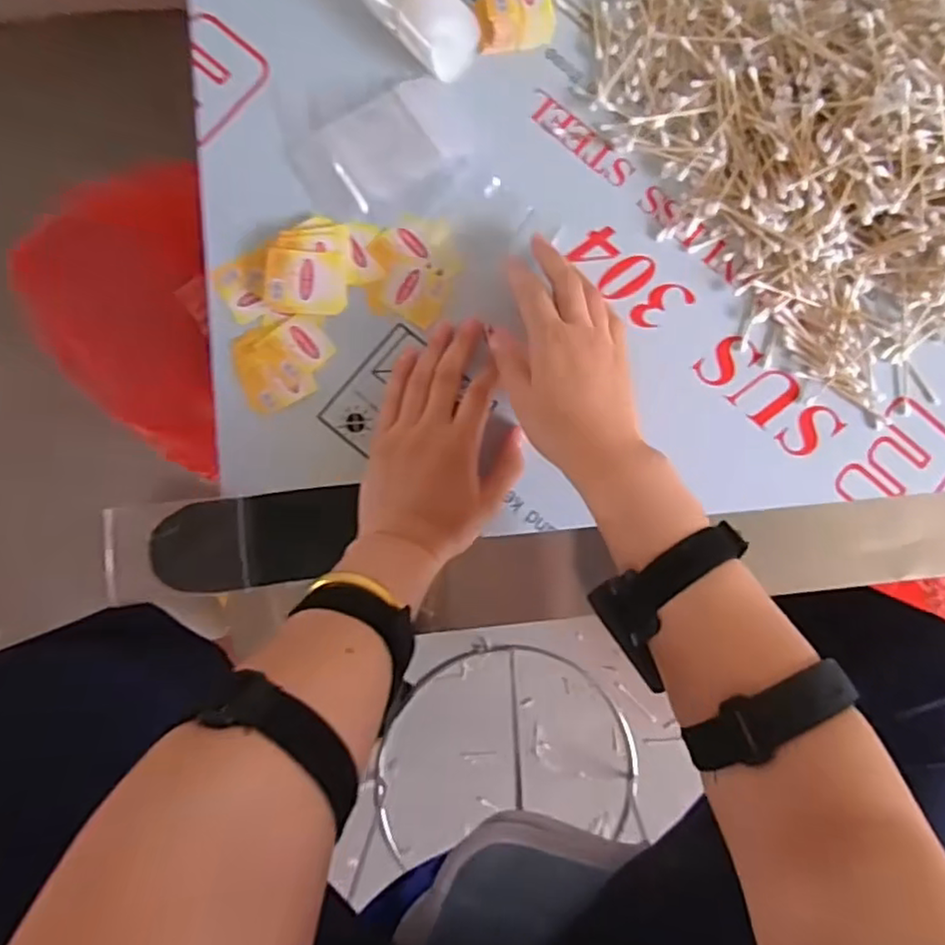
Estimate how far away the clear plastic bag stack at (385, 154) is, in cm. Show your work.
Opposite edges: (314, 191), (464, 100)
True size: about 12.8 cm
Size in the image = sqrt((464 - 314)^2 + (191 - 100)^2) = 175 px
Focal length: about 650 px
Depth = focal length * true size / size in the image = 650 * 12.8 / 175 = 47.5 cm
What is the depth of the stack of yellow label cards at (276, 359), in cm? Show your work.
Opposite edges: (239, 384), (329, 337)
True size: about 7.2 cm
Size in the image = sqrt((329 - 239)^2 + (384 - 337)^2) = 102 px
Depth = focal length * true size / size in the image = 650 * 7.2 / 102 = 45.9 cm
